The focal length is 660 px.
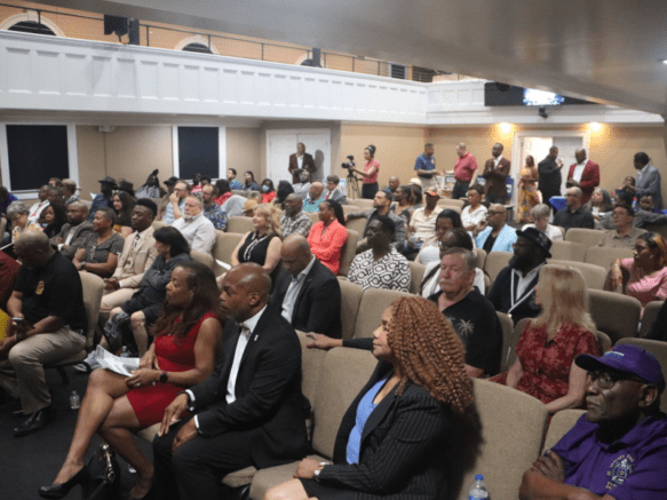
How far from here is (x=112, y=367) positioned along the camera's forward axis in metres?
3.36

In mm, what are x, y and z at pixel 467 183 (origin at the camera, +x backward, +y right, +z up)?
(-13484, 2714, 1346)

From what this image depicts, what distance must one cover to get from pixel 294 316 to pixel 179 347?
3.21 ft

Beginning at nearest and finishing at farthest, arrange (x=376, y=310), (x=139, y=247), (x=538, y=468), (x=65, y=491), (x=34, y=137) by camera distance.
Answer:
(x=538, y=468), (x=65, y=491), (x=376, y=310), (x=139, y=247), (x=34, y=137)

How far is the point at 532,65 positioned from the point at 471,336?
3.05 m

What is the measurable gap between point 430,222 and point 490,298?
295 centimetres

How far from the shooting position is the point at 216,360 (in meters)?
3.48

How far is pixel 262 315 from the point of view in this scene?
10.2ft

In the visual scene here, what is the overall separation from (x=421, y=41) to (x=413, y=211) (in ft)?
11.0

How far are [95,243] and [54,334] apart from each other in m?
1.98

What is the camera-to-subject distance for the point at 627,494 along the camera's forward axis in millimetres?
1943

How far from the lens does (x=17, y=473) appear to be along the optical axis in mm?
3664

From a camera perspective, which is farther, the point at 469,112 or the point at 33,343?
the point at 469,112

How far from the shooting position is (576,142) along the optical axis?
1589 centimetres

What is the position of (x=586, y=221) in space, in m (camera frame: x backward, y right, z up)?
(-7.47, 2.83, 0.32)

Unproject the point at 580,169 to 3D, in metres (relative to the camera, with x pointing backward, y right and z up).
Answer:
(-13.22, 4.90, 1.59)

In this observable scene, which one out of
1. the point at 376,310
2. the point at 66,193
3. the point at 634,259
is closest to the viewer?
the point at 376,310

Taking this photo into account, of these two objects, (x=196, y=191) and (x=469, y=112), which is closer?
(x=196, y=191)

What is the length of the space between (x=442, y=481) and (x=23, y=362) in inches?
116

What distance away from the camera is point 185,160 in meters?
15.1

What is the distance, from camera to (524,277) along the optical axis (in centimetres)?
428

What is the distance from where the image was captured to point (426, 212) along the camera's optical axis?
737cm

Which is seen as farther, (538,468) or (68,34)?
(68,34)
